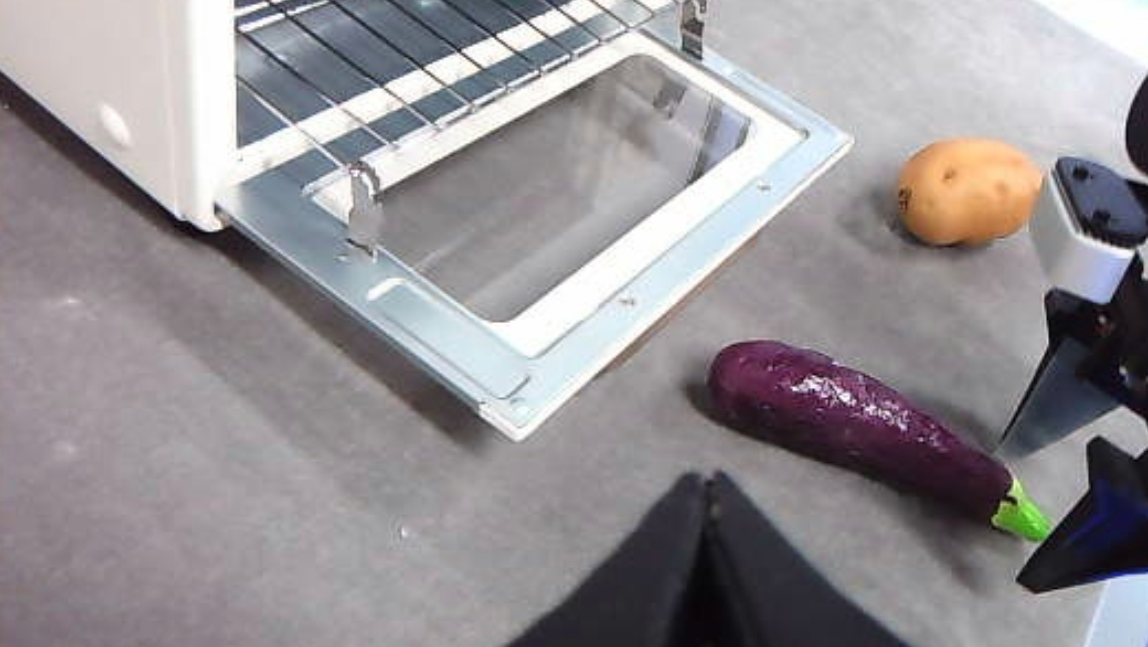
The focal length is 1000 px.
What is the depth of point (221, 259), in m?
0.433
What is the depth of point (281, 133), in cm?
41.3
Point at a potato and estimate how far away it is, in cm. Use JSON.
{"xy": [968, 191], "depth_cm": 56.8}
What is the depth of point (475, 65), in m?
0.473
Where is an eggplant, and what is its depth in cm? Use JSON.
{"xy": [778, 391], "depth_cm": 44.1}
